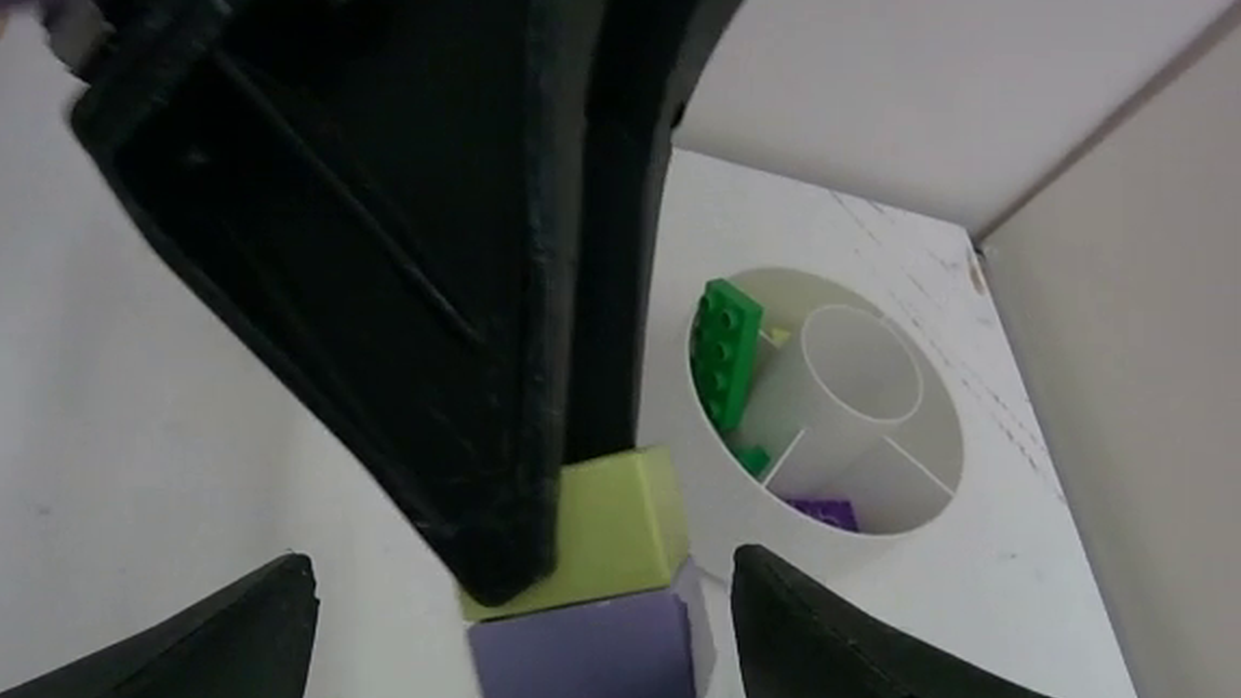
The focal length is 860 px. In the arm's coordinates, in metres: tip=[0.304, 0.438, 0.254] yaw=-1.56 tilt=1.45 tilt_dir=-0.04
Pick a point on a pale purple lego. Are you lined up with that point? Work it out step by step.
Pale purple lego: at (571, 675)
Where the gripper would land, going straight down: (523, 570)
Gap right in the image ≈ 0.002 m
Gap up in the image ≈ -0.024 m
Image right, in the arm's axes = (cos(yaw), sin(yaw)) = (cos(-1.56), sin(-1.56)) = (0.011, -1.000)
Image up, in the arm's axes = (-sin(yaw), cos(yaw)) = (1.000, 0.011)
Move = gap right × image right + gap up × image up = 0.002 × (0.011, -1.000) + (-0.024) × (1.000, 0.011) = (-0.024, -0.002) m
New position = tip + move = (0.304, 0.438) + (-0.024, -0.002) = (0.280, 0.436) m
Distance to move = √((-0.024)² + (-0.002)²) = 0.024 m
Lined up (within 0.02 m)? 0.024 ≥ 0.02, so no
